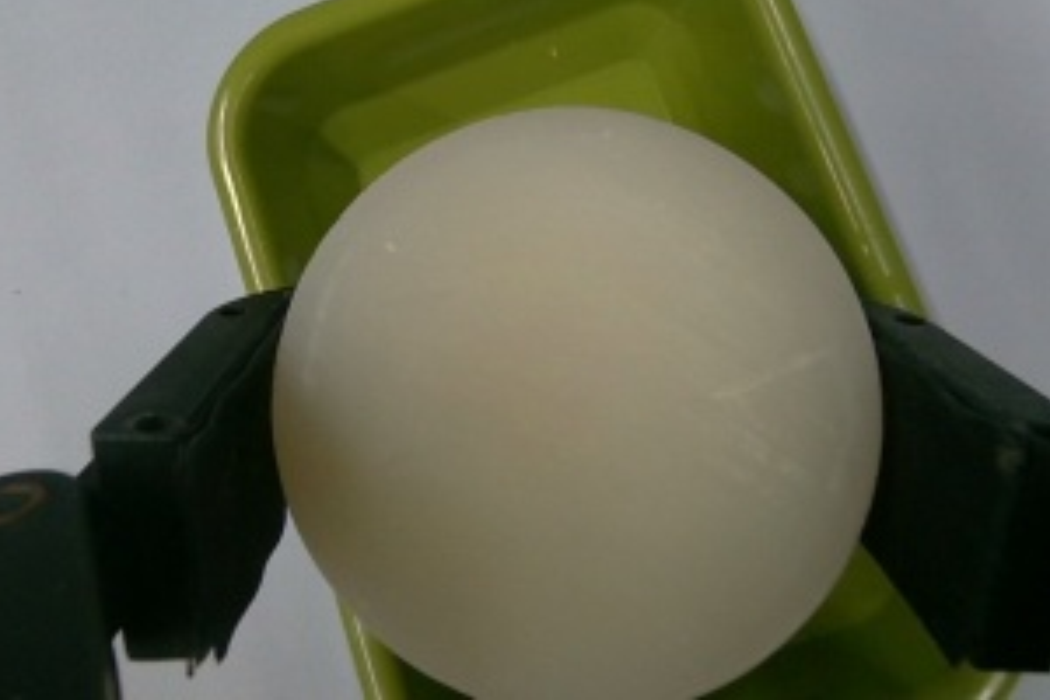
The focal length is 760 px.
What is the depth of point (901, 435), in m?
0.076
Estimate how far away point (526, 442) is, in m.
0.071
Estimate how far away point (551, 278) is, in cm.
7.1
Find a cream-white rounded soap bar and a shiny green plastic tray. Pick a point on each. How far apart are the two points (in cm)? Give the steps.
Cream-white rounded soap bar: at (579, 404), depth ≈ 7.0 cm
Shiny green plastic tray: at (614, 8), depth ≈ 13.1 cm
Gap across the image ≈ 6.0 cm
Depth gap = 13.1 − 7.0 = 6.1 cm
Total distance = √(gap across the image² + depth gap²) = √(6.0² + 6.1²) = 8.6 cm
